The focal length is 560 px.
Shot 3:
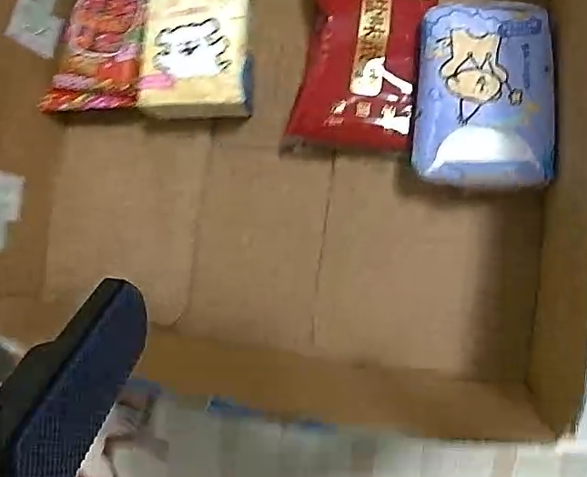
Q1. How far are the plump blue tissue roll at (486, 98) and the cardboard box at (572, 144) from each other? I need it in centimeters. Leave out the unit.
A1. 5.6

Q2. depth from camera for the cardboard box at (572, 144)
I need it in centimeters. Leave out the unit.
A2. 21.9

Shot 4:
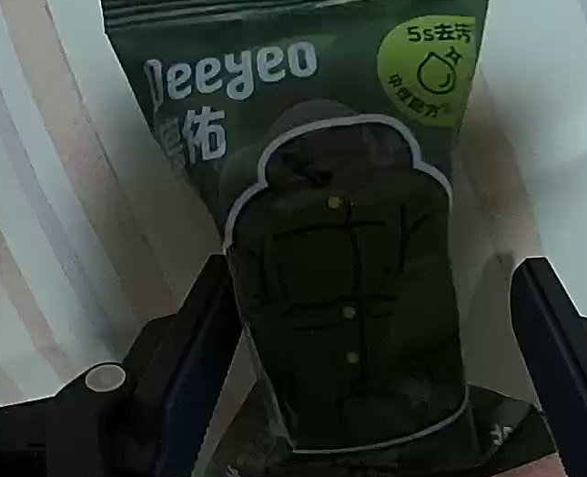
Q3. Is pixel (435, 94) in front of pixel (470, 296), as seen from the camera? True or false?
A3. true

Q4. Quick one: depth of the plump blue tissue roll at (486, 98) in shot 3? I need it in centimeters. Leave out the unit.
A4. 25.9

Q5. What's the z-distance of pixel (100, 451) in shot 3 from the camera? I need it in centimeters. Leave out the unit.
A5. 36.4

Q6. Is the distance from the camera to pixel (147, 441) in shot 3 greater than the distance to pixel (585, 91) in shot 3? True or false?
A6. true

